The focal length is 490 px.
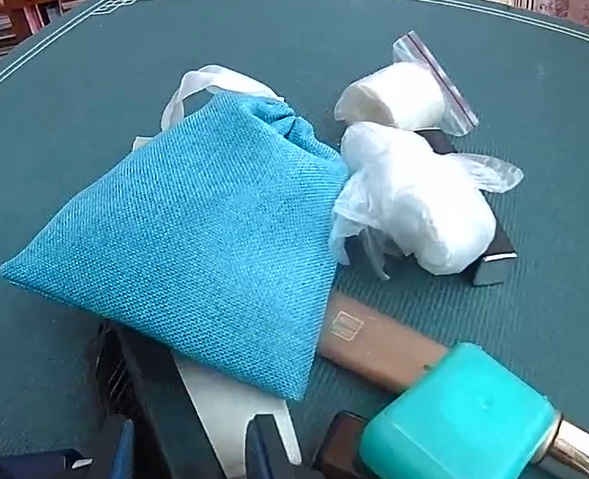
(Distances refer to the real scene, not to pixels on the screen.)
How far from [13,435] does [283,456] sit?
113 mm

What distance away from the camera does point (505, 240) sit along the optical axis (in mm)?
178

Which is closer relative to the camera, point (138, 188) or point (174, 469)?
point (174, 469)

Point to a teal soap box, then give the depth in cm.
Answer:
(458, 439), 10.8 cm

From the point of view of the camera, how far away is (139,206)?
14.6 centimetres

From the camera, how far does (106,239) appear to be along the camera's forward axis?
0.139 m

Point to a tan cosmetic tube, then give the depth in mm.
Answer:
(387, 353), 156 mm

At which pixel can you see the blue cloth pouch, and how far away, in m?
(198, 258), 0.142 m

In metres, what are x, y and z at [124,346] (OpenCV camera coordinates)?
(-0.051, 0.032, 0.136)

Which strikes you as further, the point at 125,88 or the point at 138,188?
the point at 125,88

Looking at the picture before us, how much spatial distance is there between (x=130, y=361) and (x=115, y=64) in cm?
29.7

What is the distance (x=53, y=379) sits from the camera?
0.161m

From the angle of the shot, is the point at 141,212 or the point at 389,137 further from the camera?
the point at 389,137

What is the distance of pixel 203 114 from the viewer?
0.173 meters

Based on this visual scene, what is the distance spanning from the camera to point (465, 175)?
170 mm

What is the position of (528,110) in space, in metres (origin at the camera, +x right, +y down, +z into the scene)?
(0.150, -0.084, 0.274)

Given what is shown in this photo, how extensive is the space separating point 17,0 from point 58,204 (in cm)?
171.2

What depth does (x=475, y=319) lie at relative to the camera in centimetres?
17.4

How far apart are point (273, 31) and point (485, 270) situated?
0.888 ft

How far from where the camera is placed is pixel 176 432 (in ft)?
0.376
